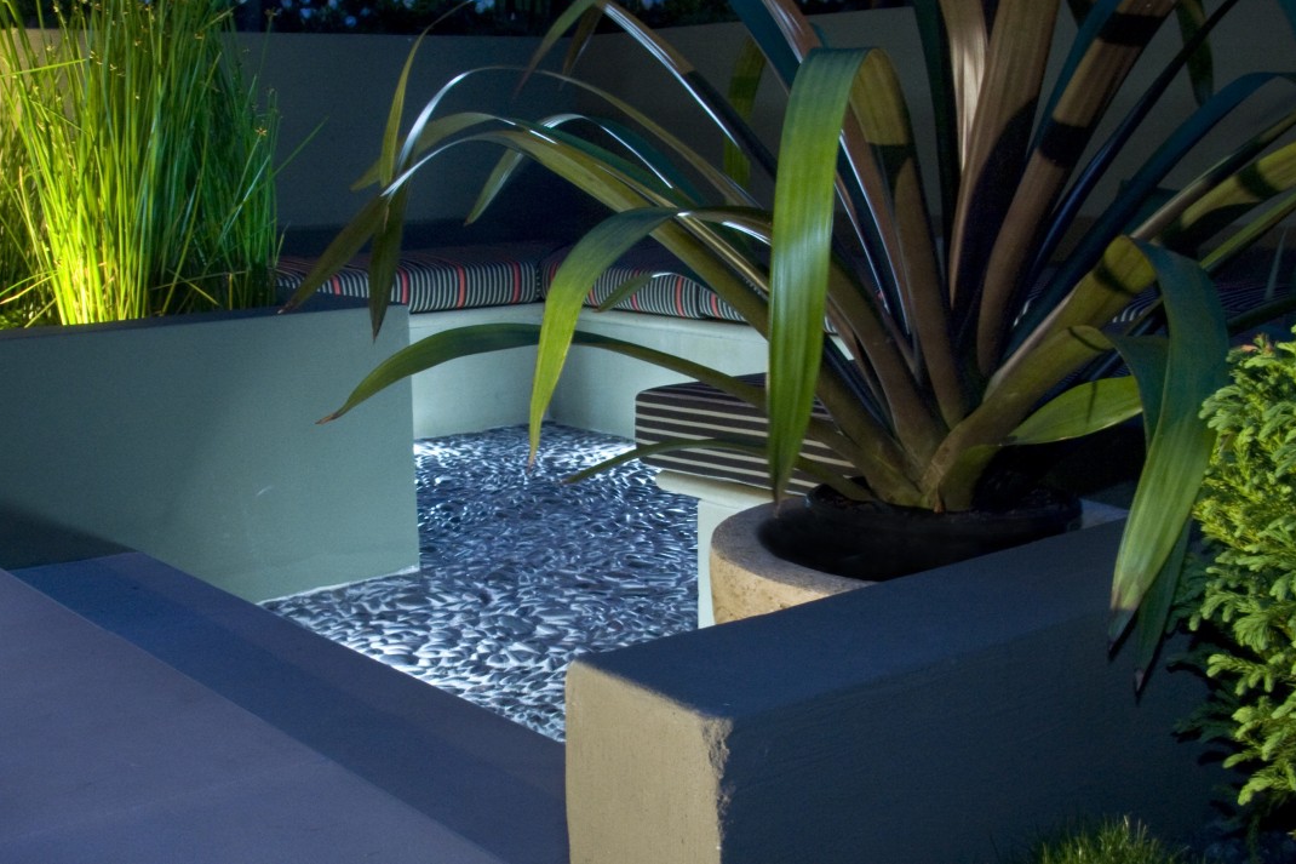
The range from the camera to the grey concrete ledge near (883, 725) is 8 feet.
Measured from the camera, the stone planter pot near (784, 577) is 9 feet away.
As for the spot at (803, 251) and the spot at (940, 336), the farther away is the spot at (940, 336).
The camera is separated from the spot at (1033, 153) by 9 feet.
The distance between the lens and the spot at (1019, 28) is 8 feet.
